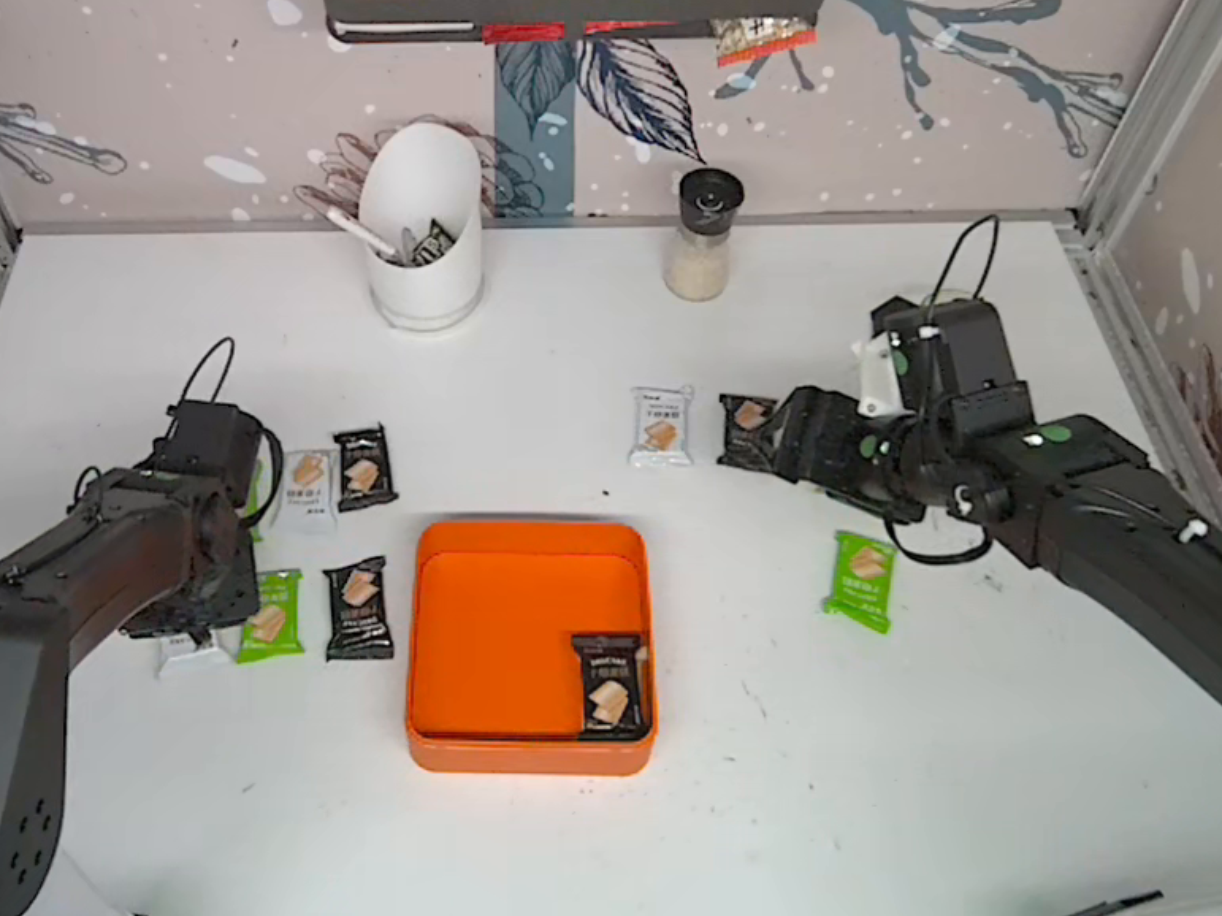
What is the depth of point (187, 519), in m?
0.668
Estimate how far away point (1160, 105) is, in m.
1.132
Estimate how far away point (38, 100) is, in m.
1.158
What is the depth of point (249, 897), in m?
0.817
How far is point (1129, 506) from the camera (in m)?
0.573
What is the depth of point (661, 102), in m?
1.185
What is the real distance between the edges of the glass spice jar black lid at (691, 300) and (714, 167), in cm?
13.5
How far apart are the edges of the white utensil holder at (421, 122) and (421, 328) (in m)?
0.196
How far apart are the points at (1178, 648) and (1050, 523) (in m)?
0.106
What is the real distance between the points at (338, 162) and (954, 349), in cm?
72.5
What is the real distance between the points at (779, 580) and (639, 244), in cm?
39.0
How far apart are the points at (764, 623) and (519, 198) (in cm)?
53.6
